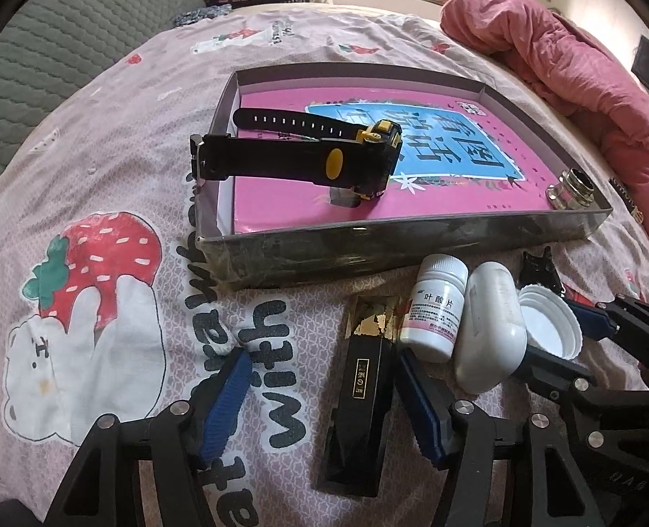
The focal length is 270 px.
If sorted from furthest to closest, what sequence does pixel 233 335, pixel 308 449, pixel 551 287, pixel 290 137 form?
pixel 290 137
pixel 551 287
pixel 233 335
pixel 308 449

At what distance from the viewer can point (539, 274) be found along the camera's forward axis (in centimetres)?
13.1

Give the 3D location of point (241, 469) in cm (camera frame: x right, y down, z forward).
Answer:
(-3.1, 7.7, 7.8)

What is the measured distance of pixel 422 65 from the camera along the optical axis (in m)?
0.346

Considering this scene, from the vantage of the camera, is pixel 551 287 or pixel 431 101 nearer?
pixel 551 287

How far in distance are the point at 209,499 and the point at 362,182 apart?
152mm

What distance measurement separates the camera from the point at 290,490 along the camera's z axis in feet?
0.250

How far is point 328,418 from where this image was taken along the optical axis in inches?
3.70

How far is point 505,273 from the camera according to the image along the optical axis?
10.4 centimetres

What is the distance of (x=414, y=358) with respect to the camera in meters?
0.097

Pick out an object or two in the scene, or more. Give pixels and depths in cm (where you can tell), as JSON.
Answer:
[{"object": "crumpled rose-pink quilted blanket", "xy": [564, 84]}, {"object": "black box", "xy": [360, 421], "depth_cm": 8.5}]

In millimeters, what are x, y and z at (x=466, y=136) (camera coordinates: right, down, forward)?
(128, -117, 206)

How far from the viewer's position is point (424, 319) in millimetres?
102

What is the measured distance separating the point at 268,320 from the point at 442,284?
3.01 inches

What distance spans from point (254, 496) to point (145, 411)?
0.056 m

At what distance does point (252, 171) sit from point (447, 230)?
8.8 centimetres

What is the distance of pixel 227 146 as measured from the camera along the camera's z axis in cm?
10.2

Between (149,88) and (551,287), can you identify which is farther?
(149,88)
